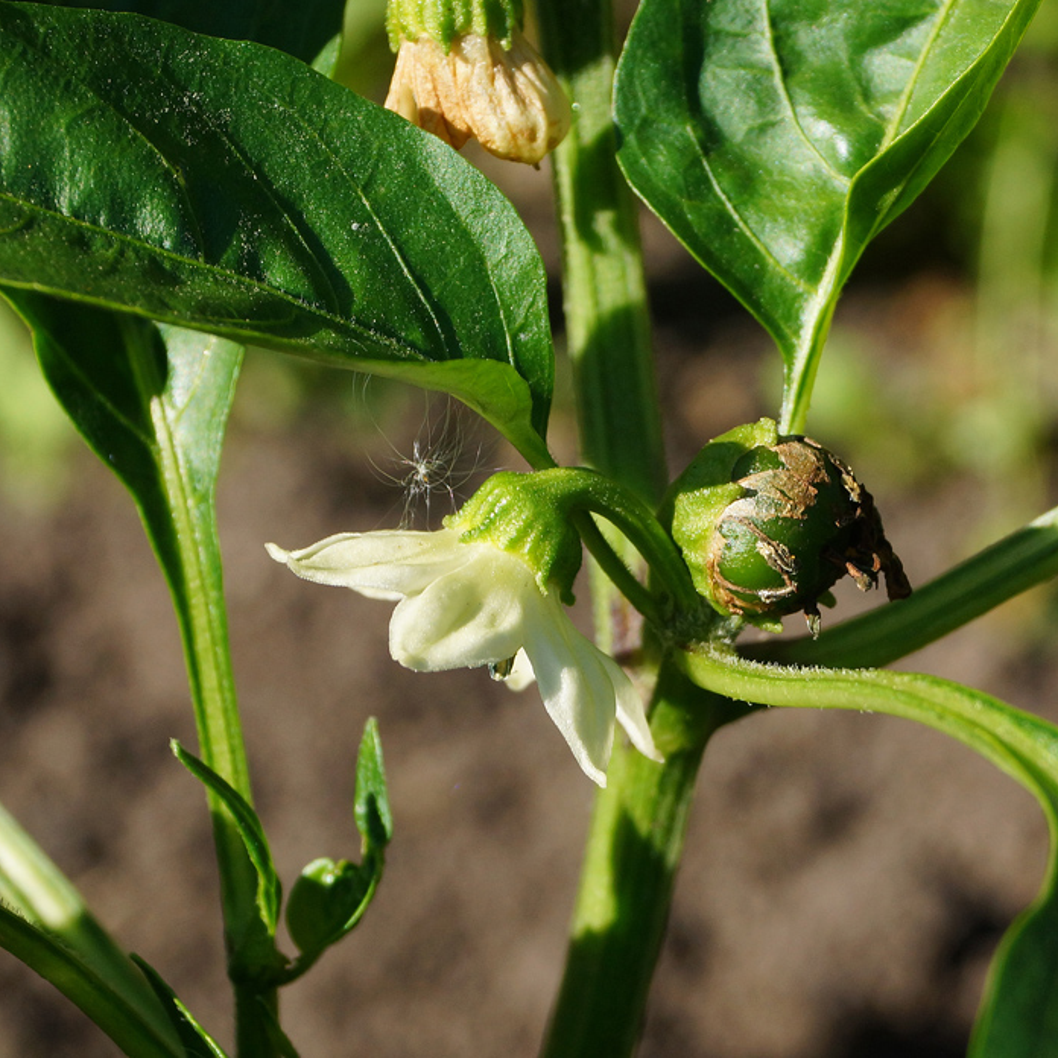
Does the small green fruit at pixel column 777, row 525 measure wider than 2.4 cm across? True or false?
False
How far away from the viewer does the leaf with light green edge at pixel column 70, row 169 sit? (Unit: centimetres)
15.1
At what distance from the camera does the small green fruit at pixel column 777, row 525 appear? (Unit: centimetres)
16.0
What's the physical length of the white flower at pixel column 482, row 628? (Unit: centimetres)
3.0
